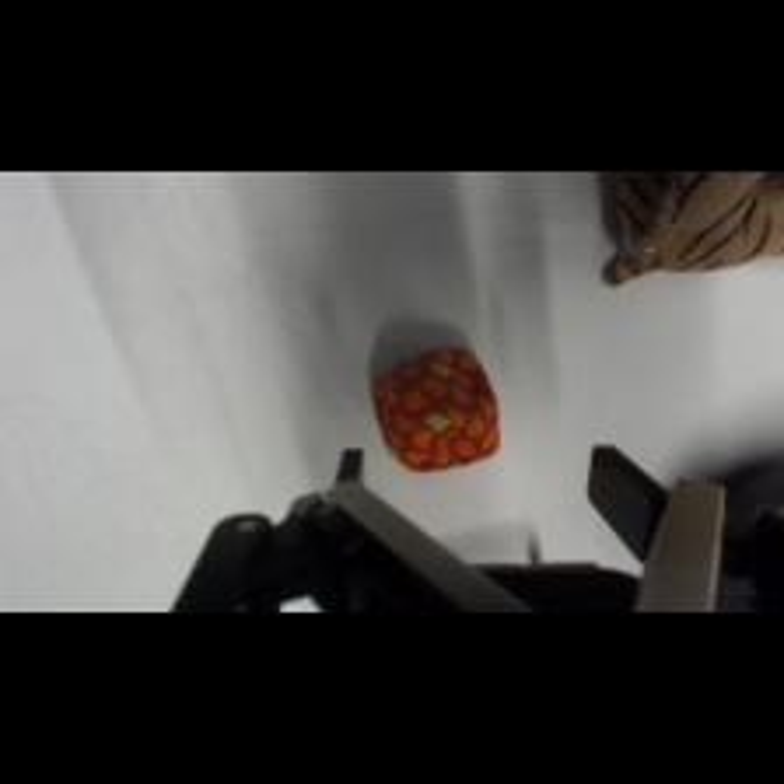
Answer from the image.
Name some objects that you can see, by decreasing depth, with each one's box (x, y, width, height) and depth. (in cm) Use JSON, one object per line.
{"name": "orange patterned bean bag", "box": [374, 350, 126, 122], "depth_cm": 19.6}
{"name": "brown tiger-striped plush toy", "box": [606, 172, 178, 115], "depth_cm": 17.7}

